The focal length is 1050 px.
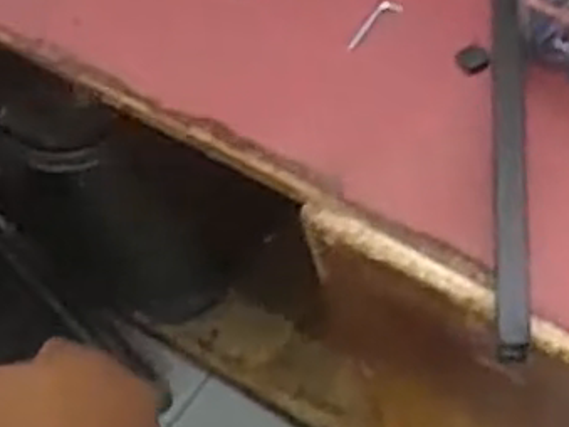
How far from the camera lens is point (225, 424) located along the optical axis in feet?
4.351

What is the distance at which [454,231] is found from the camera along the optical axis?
0.646 meters

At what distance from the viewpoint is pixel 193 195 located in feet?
4.055

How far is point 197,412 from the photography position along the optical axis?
1384 millimetres

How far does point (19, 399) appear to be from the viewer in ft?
2.014

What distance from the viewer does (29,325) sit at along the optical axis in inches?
44.78

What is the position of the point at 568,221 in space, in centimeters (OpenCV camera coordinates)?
(16.9, 0.5, 61.2)

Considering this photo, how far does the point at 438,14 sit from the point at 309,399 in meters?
0.650

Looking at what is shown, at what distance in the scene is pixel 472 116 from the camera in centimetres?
68.6

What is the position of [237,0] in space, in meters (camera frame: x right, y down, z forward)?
(-0.032, -0.153, 0.772)

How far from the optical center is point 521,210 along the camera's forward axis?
0.604 metres

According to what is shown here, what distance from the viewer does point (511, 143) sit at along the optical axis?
0.623 meters

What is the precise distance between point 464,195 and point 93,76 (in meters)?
0.265

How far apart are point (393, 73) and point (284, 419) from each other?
695 mm

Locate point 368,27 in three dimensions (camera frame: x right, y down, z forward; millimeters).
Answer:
(58, -129, 731)
